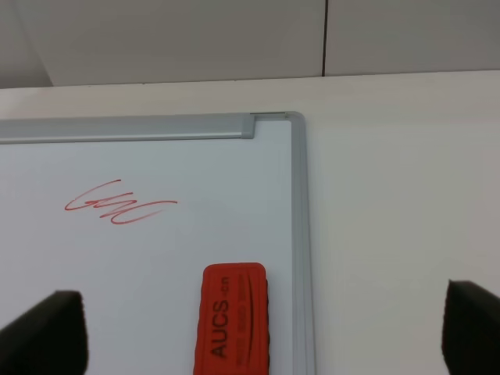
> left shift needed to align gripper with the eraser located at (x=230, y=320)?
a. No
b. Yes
b
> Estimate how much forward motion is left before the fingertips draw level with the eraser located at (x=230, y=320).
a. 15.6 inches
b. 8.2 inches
b
